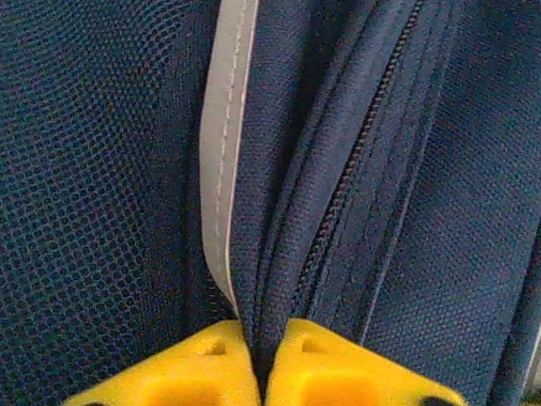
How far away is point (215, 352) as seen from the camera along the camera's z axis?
0.082m

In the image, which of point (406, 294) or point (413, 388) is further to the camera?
point (406, 294)

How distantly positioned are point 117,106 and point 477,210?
9.4cm

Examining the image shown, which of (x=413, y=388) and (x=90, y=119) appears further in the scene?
(x=90, y=119)

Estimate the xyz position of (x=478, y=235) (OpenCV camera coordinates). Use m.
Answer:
(0.047, 0.007, 0.113)

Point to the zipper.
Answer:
[355, 157]

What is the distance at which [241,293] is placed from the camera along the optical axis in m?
0.086

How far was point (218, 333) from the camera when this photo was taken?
0.086 meters

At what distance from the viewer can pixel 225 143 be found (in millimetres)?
90

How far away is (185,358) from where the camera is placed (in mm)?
78

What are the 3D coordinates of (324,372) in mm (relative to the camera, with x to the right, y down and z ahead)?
(8, 25, 74)

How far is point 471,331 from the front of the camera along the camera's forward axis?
0.108 m

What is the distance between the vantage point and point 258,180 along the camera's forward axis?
9.1 cm

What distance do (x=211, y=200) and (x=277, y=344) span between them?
0.028 m

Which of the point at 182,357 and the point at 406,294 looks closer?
the point at 182,357

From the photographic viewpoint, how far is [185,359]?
0.077 m

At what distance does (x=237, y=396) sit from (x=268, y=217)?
1.31 inches
